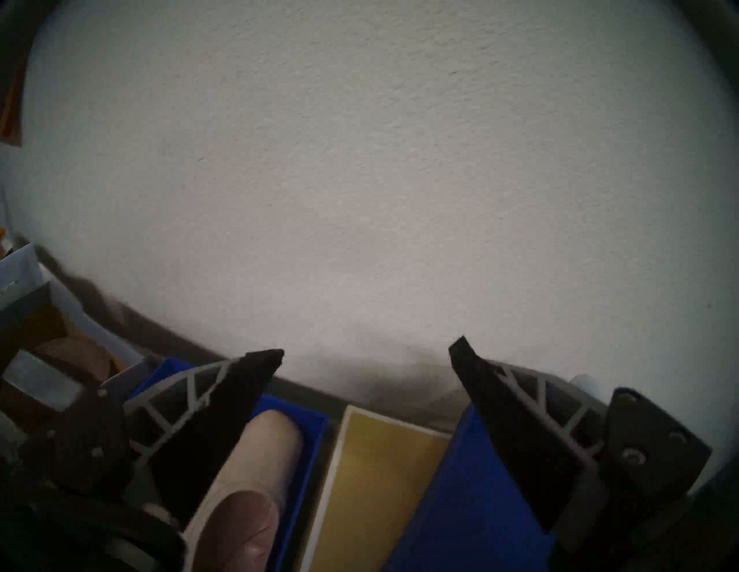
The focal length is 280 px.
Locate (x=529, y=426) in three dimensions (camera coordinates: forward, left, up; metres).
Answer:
(0.068, -0.043, -0.039)

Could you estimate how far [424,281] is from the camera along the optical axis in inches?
9.00

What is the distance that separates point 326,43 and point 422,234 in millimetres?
137

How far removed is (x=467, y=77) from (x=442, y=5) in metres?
0.043

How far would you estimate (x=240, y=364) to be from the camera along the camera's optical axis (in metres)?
0.094

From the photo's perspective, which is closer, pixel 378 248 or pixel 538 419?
pixel 538 419

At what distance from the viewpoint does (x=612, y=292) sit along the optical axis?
199 mm

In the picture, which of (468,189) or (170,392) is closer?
(170,392)

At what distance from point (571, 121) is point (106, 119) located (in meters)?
0.364

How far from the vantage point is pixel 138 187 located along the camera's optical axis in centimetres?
23.0

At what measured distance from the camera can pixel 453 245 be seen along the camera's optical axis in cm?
20.6

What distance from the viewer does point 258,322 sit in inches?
11.64

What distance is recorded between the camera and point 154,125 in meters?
0.196

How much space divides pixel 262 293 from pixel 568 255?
0.264m

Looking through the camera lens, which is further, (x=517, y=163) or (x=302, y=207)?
(x=302, y=207)

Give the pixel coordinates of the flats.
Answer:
(256, 479)

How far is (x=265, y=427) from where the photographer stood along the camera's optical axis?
0.730 ft

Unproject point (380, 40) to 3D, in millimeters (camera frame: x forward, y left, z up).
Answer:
(145, -9, 139)
